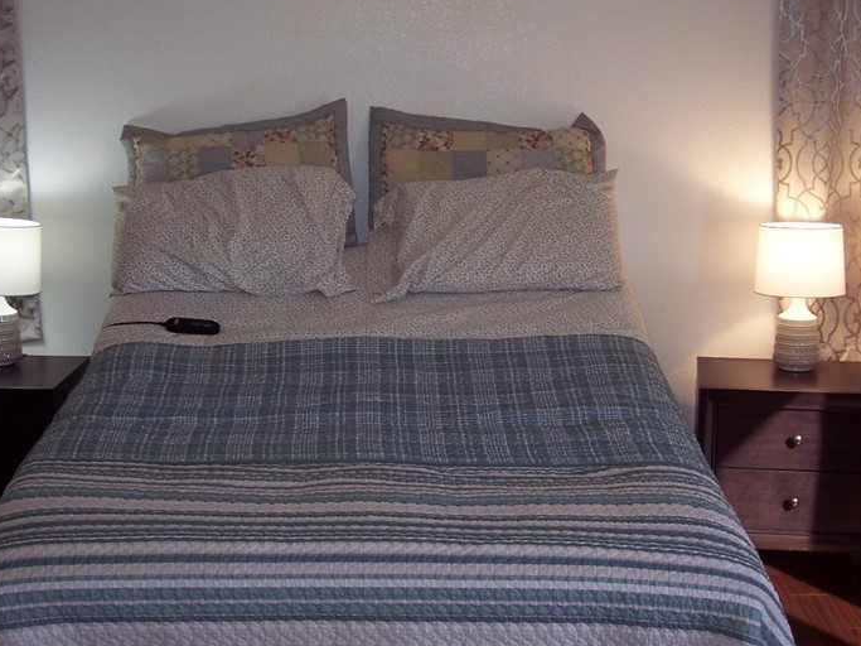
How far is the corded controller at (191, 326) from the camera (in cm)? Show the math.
Edges: (162, 323), (220, 328)
Physical span ≈ 16.3 cm
Span in pixels = √((220 - 162)² + (328 - 323)²) = 58 px
Focal length ≈ 1450 px
Depth = focal length × physical span / span in pixels = 1450 × 16.3 / 58 = 407.5 cm
